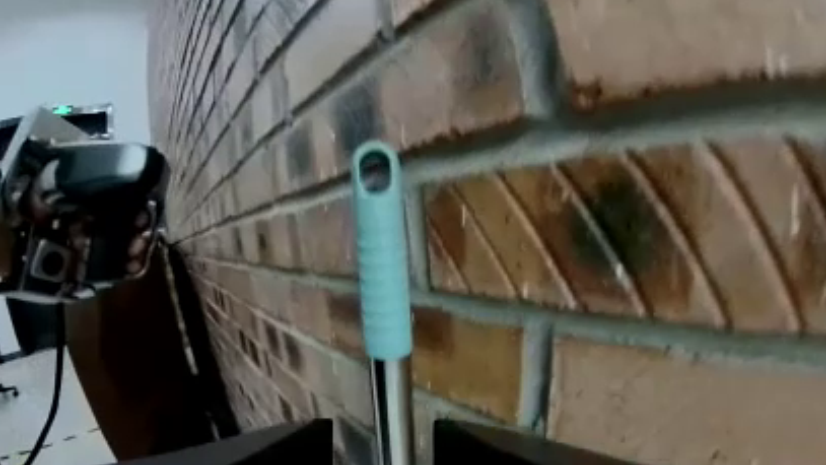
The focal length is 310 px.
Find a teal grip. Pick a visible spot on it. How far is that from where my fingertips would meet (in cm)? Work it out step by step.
Where the fingertips would meet: pixel (362, 417), depth ≈ 10.7 cm
Teal grip: pixel (384, 289), depth ≈ 9.4 cm
Ahead = object depth − fingertip depth = 9.4 − 10.7 = -1.3 cm
Right of the fingertips ≈ 0.8 cm
Down from the fingertips ≈ -4.8 cm
Distance = √(ahead² + right² + down²) = √((-1.3)² + 0.8² + (-4.8)²) = 5.0 cm
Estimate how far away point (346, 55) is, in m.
0.155
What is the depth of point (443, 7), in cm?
10.3
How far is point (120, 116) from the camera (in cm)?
321.9
